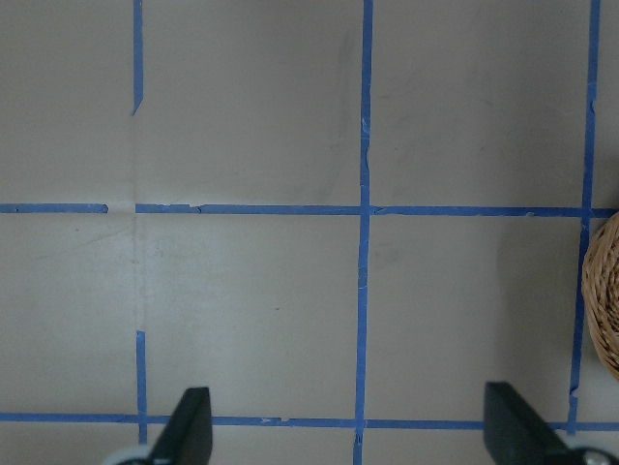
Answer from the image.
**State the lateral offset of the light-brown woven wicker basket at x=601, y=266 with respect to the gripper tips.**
Roughly 10.0 inches right.

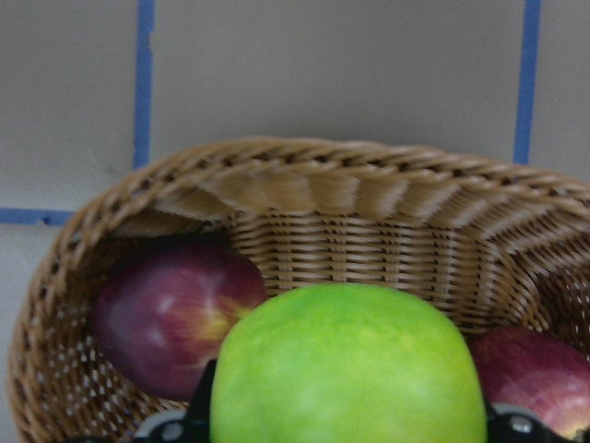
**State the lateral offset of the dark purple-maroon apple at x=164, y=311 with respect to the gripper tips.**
Roughly 2.9 inches left.

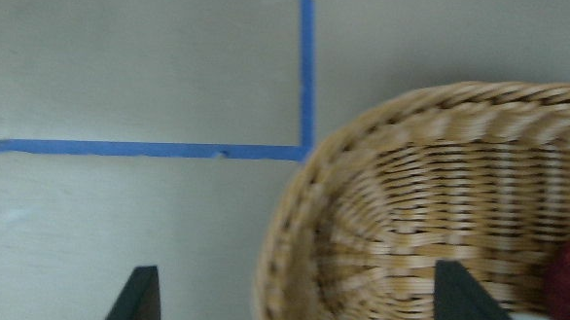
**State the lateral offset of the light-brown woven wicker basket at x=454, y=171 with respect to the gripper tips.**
Roughly 4.5 inches right.

